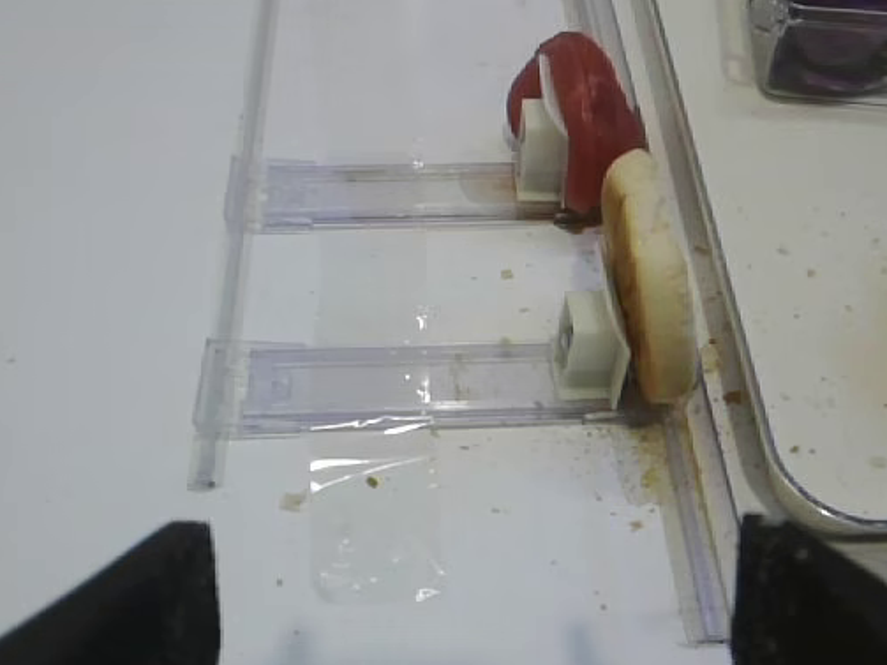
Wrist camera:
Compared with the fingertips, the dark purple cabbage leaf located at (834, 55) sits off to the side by 17.5 centimeters to the right.
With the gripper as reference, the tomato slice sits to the right.
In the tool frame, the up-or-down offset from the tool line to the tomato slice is 3.8 centimeters up.
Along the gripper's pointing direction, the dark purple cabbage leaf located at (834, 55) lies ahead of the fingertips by 33.6 centimeters.
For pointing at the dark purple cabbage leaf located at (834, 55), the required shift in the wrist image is up.
